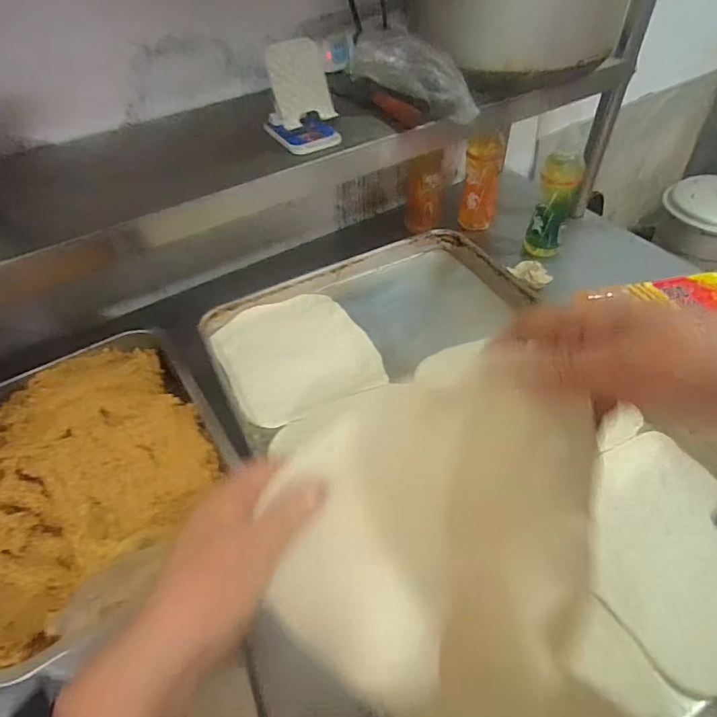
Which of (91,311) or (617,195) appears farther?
(617,195)

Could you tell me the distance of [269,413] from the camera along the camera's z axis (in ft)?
1.848

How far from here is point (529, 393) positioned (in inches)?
10.56

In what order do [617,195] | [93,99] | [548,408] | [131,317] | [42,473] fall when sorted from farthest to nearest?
1. [617,195]
2. [131,317]
3. [93,99]
4. [42,473]
5. [548,408]

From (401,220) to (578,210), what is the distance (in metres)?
0.356

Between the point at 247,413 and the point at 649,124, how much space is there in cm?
155.2

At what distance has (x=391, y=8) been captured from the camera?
30.36 inches

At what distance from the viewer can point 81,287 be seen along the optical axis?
2.886 ft

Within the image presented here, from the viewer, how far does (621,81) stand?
32.99 inches

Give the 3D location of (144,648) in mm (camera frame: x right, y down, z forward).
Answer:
(-100, 136, 233)

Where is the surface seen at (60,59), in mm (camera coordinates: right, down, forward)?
(-404, -405, 675)

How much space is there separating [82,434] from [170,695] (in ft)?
1.159

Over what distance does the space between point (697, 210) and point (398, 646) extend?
1.578m

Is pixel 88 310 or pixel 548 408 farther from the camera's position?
pixel 88 310

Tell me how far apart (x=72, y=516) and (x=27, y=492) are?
5.6 centimetres

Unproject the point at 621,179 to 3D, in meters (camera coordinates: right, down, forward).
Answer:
(0.839, -0.569, 1.586)

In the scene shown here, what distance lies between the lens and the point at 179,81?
747 millimetres

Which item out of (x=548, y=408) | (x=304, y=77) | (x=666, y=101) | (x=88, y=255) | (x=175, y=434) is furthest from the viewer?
(x=666, y=101)

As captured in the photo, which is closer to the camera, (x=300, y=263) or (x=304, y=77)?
(x=304, y=77)

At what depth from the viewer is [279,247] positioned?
1.045 metres

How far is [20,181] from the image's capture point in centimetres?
61.2

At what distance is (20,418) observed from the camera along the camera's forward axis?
55.4 cm

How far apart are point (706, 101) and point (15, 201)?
6.062ft
